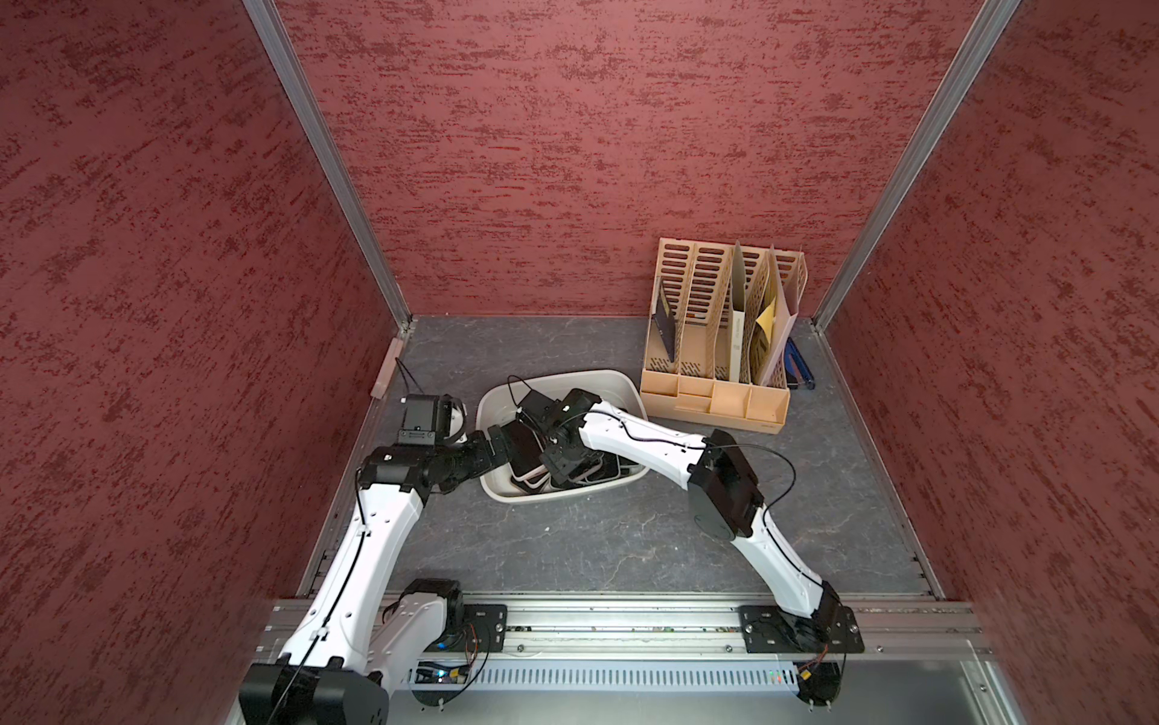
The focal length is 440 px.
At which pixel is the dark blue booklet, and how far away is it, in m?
(663, 317), 1.120 m
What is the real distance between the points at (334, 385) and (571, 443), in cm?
59.2
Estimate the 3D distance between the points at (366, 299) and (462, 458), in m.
0.63
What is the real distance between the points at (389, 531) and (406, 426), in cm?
15.9
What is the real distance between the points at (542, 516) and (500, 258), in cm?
63.5
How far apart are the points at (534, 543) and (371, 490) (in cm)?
43.0
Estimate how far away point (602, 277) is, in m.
1.16
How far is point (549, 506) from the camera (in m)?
0.90
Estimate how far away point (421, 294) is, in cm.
121.2
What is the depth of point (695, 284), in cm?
111.8
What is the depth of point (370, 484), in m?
0.51
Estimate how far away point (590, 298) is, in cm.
122.2
